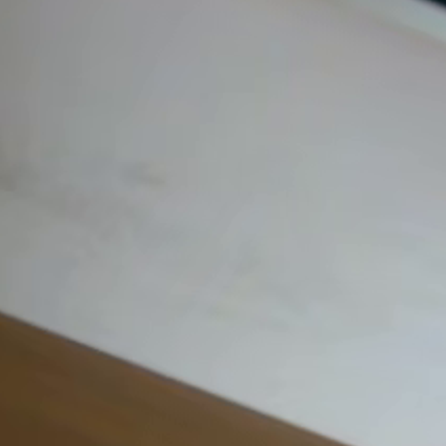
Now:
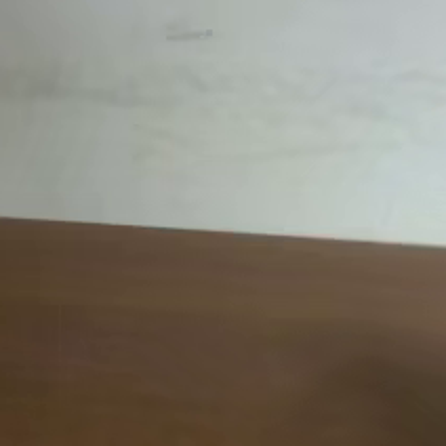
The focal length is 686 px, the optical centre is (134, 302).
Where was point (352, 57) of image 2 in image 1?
[276, 245]
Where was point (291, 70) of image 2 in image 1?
[223, 238]
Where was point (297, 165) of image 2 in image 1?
[205, 320]
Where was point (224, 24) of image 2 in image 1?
[177, 180]
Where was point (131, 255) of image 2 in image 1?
[31, 356]
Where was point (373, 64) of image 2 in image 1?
[292, 256]
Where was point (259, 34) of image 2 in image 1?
[205, 200]
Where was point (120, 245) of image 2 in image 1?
[24, 343]
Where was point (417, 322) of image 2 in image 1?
out of view
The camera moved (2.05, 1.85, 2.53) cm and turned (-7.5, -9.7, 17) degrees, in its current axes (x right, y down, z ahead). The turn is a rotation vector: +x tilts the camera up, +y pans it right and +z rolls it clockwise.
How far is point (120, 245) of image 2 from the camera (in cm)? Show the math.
Same point in image 1: (24, 343)
Lens distortion: small
Corrected for the turn = (24, 343) rotated by (7.5, 9.7, -17) degrees = (143, 267)
Shift in x = 143 - 120 = 23 px
Pixels from centre = 143 - 134 = 9 px
Depth = (focal length × move right - pixels from centre × move ahead) / shift = (686 × 2.05 - 9 × 2.53) / 23 = (1406.3 - 22.77) / 23 = 1383.53 / 23 = 60.2 cm
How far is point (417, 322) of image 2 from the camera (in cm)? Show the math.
Same point in image 1: out of view, so can't triangulate
Estimated depth ≈ 49.6 cm
